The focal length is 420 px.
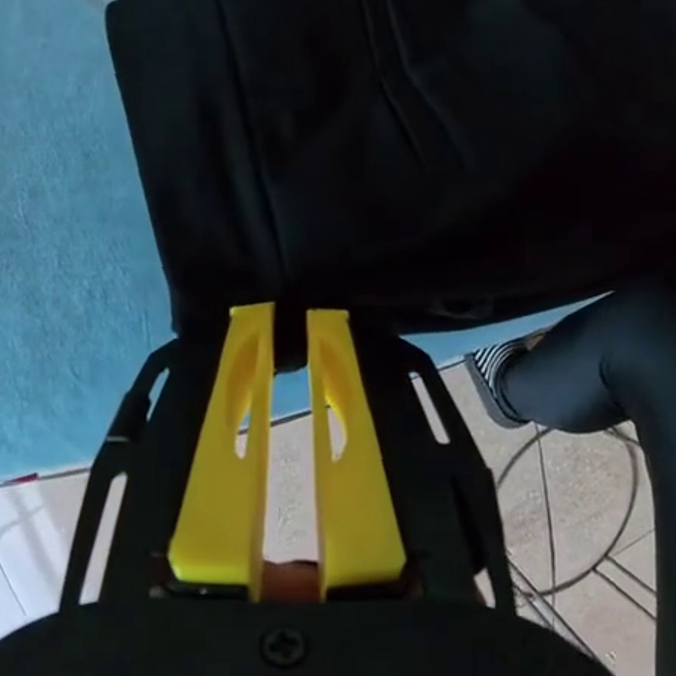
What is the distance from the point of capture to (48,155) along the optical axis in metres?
0.281

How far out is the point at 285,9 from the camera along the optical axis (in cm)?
24.6

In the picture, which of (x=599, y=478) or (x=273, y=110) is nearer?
(x=273, y=110)

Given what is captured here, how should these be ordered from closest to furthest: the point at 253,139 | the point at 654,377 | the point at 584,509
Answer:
1. the point at 253,139
2. the point at 654,377
3. the point at 584,509

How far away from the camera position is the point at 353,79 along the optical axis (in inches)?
10.44

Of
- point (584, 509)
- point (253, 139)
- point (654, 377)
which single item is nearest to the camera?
point (253, 139)

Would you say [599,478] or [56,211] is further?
[599,478]

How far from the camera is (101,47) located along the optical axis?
11.28 inches

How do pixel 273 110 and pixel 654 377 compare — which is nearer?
pixel 273 110

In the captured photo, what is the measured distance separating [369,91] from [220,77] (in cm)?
10.4

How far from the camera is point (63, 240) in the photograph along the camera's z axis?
0.928 feet

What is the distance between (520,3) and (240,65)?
10.56 inches

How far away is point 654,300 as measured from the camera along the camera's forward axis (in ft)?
1.286

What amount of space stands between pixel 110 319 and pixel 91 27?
28.2cm

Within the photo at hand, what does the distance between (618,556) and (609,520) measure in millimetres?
194

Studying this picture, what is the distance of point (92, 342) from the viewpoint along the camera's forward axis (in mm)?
286

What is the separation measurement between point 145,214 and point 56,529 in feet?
4.005

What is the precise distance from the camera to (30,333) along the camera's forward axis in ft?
0.912

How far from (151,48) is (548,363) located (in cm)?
64.2

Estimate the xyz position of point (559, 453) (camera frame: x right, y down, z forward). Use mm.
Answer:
(659, 339, 1145)

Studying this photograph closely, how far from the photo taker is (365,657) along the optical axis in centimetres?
4.8

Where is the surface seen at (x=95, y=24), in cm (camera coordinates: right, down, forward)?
(-21.7, -29.4, 28.5)

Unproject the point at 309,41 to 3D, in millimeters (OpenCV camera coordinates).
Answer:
(-15, -207, 253)
